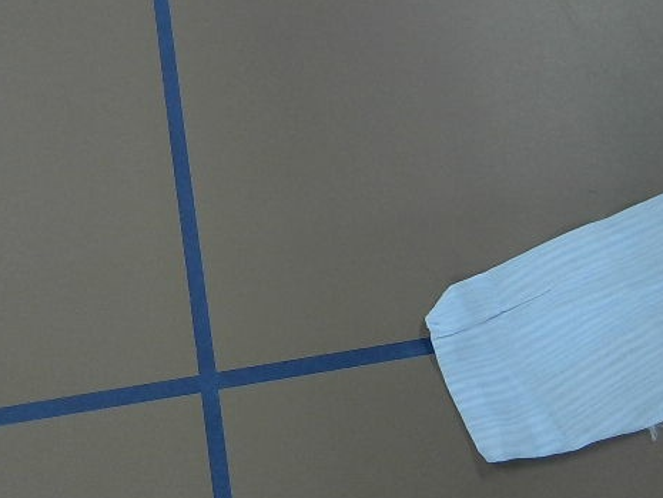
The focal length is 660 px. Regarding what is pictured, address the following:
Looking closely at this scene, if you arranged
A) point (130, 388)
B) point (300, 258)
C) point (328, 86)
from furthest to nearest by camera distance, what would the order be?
point (328, 86)
point (300, 258)
point (130, 388)

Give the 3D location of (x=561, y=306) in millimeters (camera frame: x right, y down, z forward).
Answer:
(140, 35, 413)

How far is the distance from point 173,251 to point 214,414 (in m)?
0.100

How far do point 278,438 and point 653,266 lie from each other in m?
0.255

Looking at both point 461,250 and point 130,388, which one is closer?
point 130,388

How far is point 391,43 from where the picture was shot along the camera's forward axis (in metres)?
0.449

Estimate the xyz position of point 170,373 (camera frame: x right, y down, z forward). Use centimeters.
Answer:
(-9.4, 7.2, 38.4)

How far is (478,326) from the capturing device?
402 millimetres

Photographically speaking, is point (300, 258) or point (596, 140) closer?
point (300, 258)

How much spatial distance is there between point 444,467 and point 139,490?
0.172 m

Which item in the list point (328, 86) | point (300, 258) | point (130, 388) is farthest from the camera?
point (328, 86)

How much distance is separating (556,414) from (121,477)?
252mm

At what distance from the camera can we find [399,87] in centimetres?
44.1

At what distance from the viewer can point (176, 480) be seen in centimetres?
37.0

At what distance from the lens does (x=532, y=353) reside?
40.3cm

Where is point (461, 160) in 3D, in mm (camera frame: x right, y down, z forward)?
(84, -57, 432)

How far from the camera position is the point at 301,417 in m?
0.384

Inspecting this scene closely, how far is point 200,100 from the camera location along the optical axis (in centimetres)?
42.7

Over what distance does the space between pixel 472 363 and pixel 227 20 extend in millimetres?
273

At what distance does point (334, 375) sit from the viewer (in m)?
0.392

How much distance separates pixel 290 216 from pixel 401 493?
0.573 ft

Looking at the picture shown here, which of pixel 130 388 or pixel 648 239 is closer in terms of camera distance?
pixel 130 388

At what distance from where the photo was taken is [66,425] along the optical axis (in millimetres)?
372
